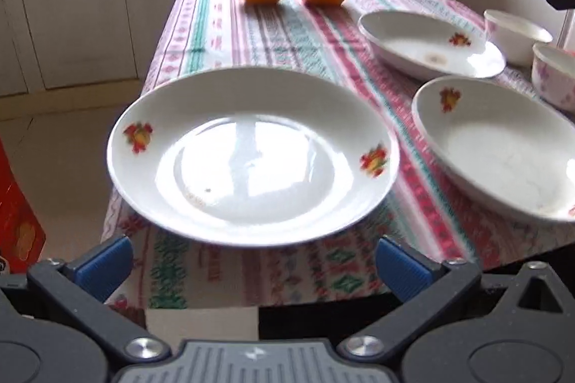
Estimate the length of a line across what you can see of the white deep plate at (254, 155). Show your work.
Actual size ~ 17.4 cm
Opposite edges: (107, 157), (399, 157)
Apparent size = 399 - 107 = 292 px
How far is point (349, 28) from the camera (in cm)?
46.8
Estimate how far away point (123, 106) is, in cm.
132.9
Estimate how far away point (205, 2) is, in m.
0.535
